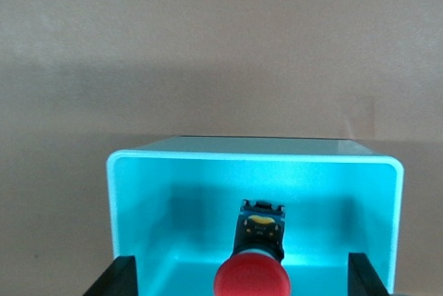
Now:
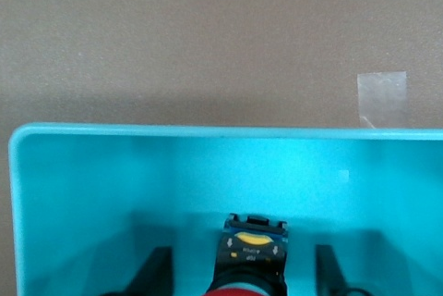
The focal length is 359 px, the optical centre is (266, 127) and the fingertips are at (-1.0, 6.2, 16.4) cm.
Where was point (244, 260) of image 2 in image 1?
[255, 234]
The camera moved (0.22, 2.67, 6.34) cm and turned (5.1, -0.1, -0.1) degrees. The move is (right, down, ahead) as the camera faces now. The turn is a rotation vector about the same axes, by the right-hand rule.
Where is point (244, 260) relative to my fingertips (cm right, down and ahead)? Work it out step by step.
In image 1: (255, 234)
Lens distortion: small
Corrected for the turn = (255, 234) rotated by (-5.1, 0.1, 0.1) degrees = (255, 270)
Parallax in x = 255 - 244 = 11 px
Pixels from centre = 255 - 266 = -11 px
Depth = (focal length × move right - pixels from centre × move ahead) / parallax = (359 × 0.22 - (-11) × 6.34) / 11 = (78.98 - (-69.74)) / 11 = 148.72 / 11 = 13.5 cm
Right of the camera = (x - centre x) × depth / focal length = (244 - 266) × 13.5 / 359 = -0.8 cm
Down from the camera = (y - centre y) × depth / focal length = (260 - 127) × 13.5 / 359 = 5.0 cm
Offset = (right, down, depth) - fingertips = (-0.8, 5.0, 13.5) - (-1.0, 6.2, 16.4) = (0.2, -1.2, -2.9) cm
Between the fingers? maybe
